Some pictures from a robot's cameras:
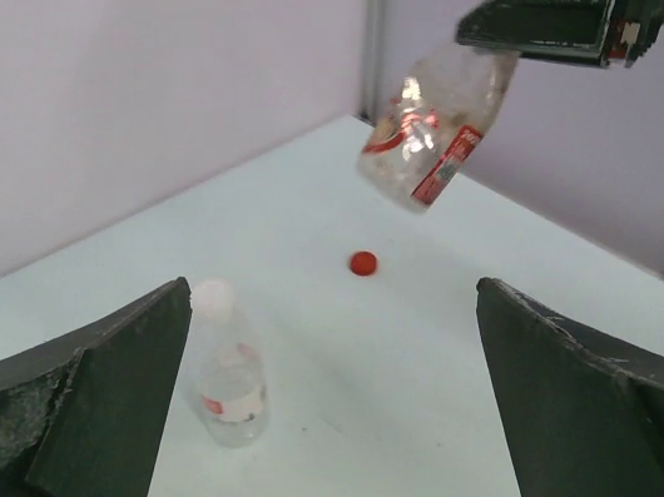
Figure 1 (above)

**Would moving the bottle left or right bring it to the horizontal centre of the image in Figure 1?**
right

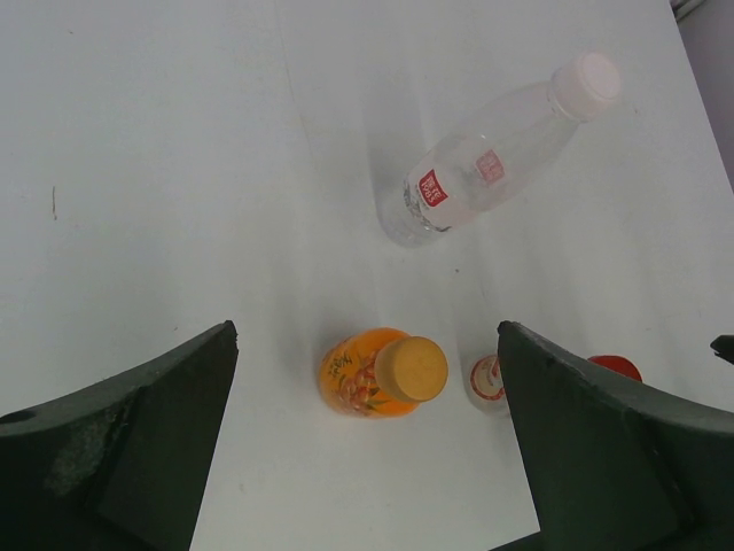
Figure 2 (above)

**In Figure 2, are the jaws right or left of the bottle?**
left

